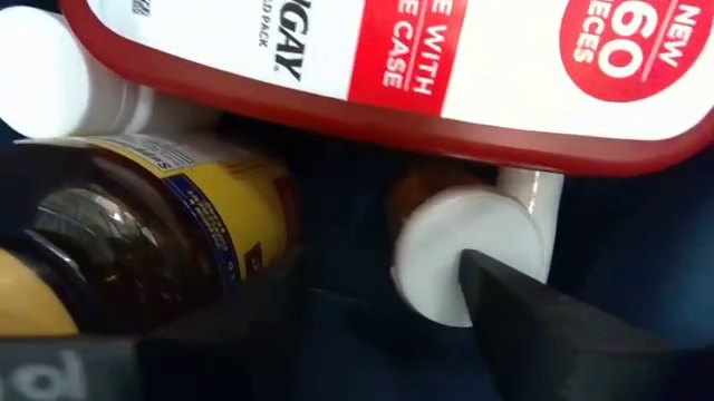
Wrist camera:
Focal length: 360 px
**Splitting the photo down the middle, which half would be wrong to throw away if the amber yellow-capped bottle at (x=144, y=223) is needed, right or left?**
Left.

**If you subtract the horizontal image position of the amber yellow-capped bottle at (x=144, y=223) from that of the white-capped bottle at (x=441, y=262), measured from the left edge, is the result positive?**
Yes.

